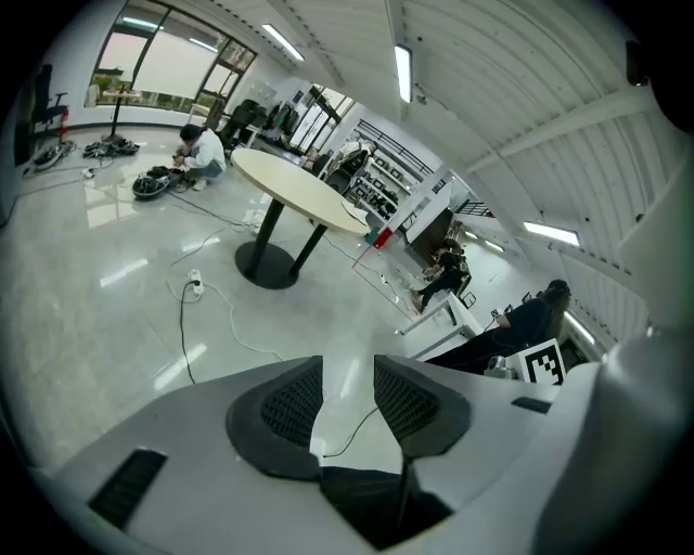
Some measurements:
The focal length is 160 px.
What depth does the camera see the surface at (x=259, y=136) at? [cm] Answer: 408.2 centimetres, roughly.
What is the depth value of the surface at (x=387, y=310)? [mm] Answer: The camera is 2122 millimetres from the surface at (x=387, y=310).
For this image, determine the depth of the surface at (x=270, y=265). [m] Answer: I'd say 1.361 metres.
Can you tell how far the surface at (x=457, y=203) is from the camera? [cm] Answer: Roughly 814.1 centimetres.
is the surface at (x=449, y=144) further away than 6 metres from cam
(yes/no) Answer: no
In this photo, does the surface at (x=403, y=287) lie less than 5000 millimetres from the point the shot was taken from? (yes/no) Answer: yes
